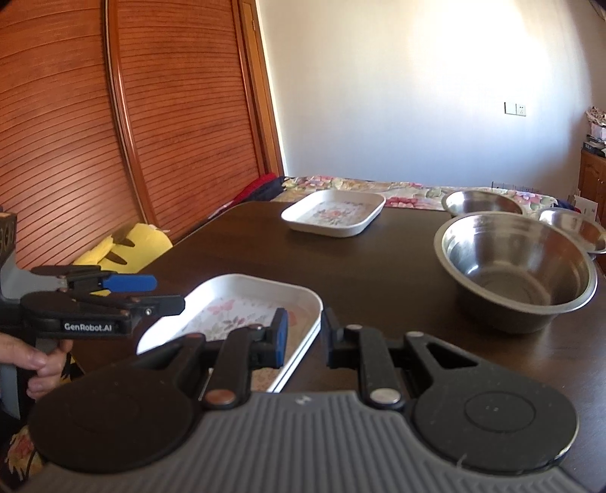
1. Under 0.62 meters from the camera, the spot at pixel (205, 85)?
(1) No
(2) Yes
1
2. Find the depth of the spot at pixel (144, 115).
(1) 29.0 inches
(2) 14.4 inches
1
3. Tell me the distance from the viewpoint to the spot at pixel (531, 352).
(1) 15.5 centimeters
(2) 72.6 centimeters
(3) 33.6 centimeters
1
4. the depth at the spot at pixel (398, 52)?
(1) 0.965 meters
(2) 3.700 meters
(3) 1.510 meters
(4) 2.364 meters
3
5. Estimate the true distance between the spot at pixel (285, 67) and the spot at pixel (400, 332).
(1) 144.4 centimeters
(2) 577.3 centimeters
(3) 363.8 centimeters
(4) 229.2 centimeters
4
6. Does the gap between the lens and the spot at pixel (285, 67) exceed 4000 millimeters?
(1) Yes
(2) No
2
